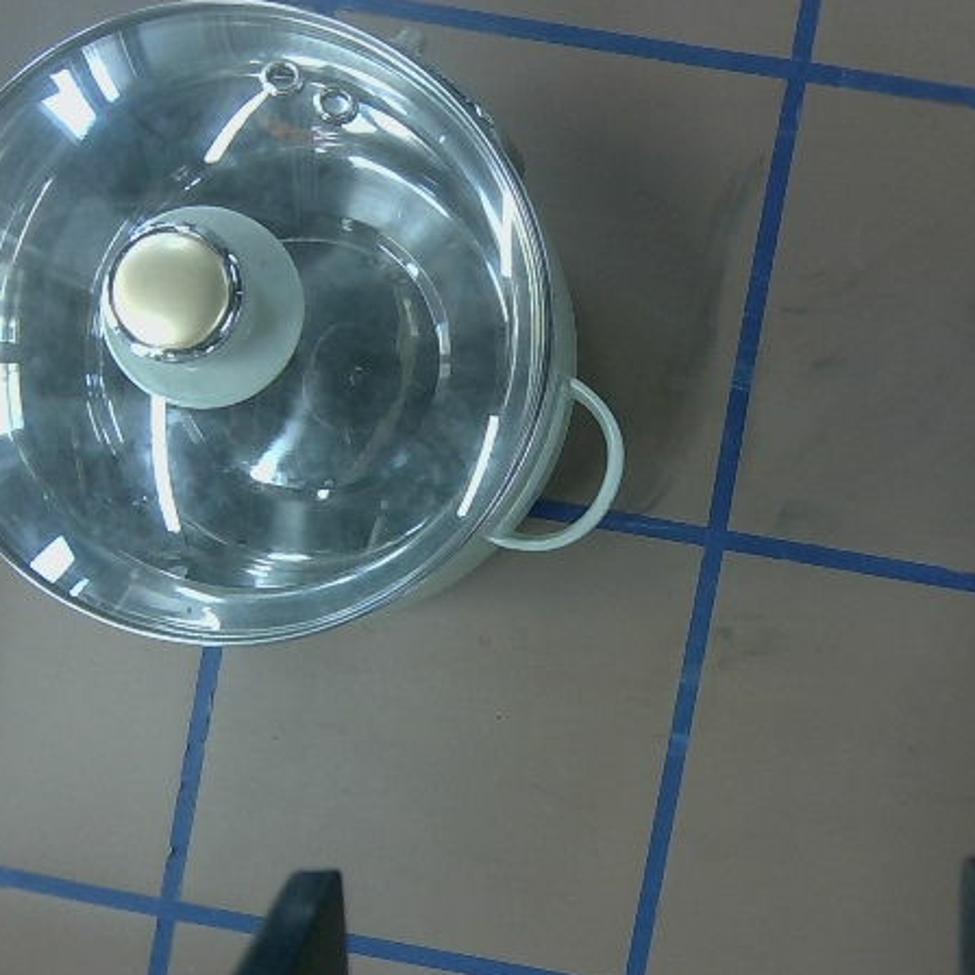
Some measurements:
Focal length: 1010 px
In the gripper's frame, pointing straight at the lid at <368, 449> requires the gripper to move up.
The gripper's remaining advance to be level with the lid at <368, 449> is 11.8 in.
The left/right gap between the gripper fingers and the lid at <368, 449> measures 4.1 in to the left.
